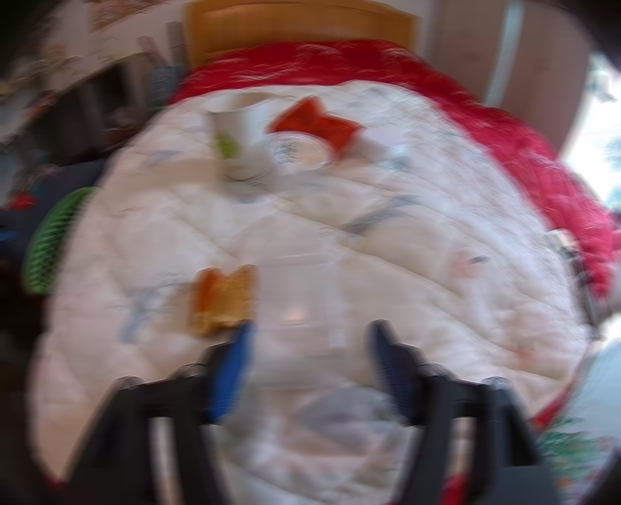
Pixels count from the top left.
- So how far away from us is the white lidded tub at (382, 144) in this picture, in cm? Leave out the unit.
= 24.3
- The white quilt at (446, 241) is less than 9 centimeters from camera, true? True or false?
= False.
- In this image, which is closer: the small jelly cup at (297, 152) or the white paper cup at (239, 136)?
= white paper cup
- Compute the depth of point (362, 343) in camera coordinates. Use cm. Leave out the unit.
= 12.9
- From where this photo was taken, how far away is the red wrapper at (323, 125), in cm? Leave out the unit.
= 24.7
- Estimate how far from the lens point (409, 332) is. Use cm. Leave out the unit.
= 12.9
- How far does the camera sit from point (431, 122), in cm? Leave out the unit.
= 45.6
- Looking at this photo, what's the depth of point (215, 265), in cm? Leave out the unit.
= 16.2
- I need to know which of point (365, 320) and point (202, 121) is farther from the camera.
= point (202, 121)
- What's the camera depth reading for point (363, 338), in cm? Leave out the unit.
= 13.0
